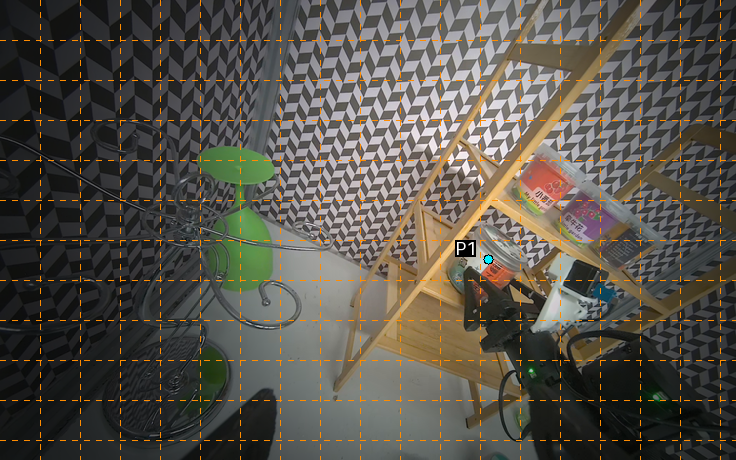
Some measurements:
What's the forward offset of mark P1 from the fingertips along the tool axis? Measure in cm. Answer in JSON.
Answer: {"result_cm": 24.5}
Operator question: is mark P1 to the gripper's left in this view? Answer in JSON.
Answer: {"result": false}
